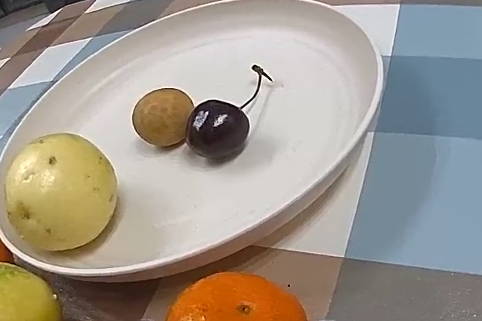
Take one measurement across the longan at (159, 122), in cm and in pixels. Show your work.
True size ≈ 2.8 cm
Edges: (153, 146), (169, 87)
Size in the image = √((169 − 153)² + (146 − 87)²) = 61 px
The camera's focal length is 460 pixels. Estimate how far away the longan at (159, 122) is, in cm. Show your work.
Depth = focal length × true size / size in the image = 460 × 2.8 / 61 = 21.1 cm
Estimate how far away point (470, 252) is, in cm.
14.0
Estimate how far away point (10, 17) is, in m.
2.394
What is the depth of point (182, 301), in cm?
12.0
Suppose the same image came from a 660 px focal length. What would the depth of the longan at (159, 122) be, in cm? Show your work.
Depth = focal length × true size / size in the image = 660 × 2.8 / 61 = 30.3 cm
